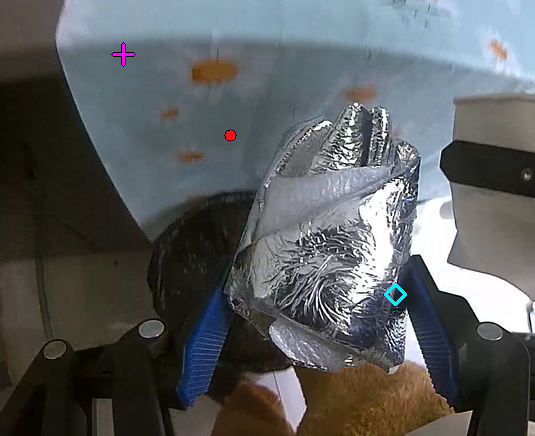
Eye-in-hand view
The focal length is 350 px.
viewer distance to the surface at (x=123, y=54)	5.6 in
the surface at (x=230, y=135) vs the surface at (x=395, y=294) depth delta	6.6 in
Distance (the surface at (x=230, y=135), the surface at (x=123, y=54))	5.2 in
